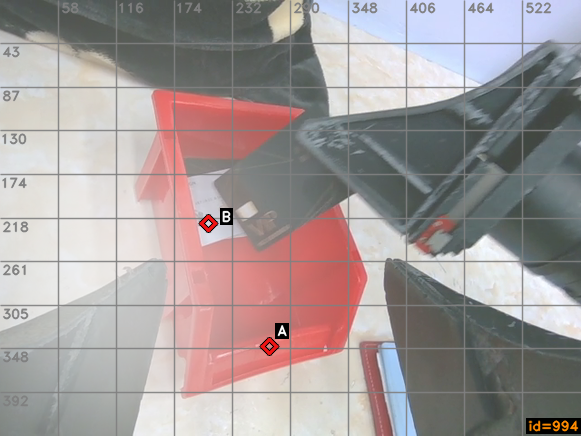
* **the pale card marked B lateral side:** left
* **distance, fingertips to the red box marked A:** 0.111 m
